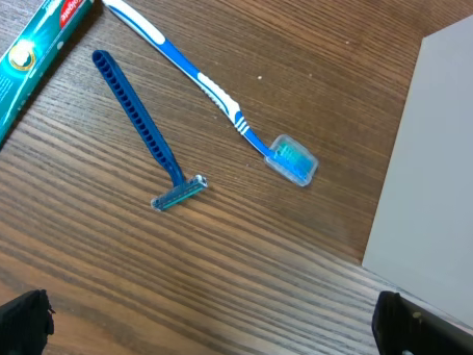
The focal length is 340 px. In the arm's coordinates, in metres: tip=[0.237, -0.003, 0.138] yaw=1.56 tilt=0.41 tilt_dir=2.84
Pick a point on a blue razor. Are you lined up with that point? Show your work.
Blue razor: at (186, 187)
Going straight down, the gripper lands at: (187, 221)
Offset right in the picture ≈ -0.001 m
Offset up in the picture ≈ 0.025 m
Picture right, in the arm's axes = (cos(yaw), sin(yaw)) = (cos(1.56), sin(1.56)) = (0.011, 1.000)
Picture up, in the arm's axes = (-sin(yaw), cos(yaw)) = (-1.000, 0.011)
Move = offset right × picture right + offset up × picture up = -0.001 × (0.011, 1.000) + 0.025 × (-1.000, 0.011) = (-0.025, -0.001) m
Target = tip + move = (0.237, -0.003) + (-0.025, -0.001) = (0.212, -0.004) m
Length of the move = √((-0.025)² + (-0.001)²) = 0.025 m
Lined up (within 0.02 m)? 0.025 ≥ 0.02, so no
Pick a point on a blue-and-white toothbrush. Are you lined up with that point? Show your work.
Blue-and-white toothbrush: at (288, 156)
Going straight down, the gripper lands at: (187, 221)
Offset right in the picture ≈ 0.070 m
Offset up in the picture ≈ 0.048 m
Picture right, in the arm's axes = (cos(yaw), sin(yaw)) = (cos(1.56), sin(1.56)) = (0.011, 1.000)
Picture up, in the arm's axes = (-sin(yaw), cos(yaw)) = (-1.000, 0.011)
Move = offset right × picture right + offset up × picture up = 0.070 × (0.011, 1.000) + 0.048 × (-1.000, 0.011) = (-0.047, 0.071) m
Target = tip + move = (0.237, -0.003) + (-0.047, 0.071) = (0.190, 0.068) m
Length of the move = √((-0.047)² + 0.071²) = 0.085 m
Lined up (within 0.02 m)? 0.085 ≥ 0.02, so no
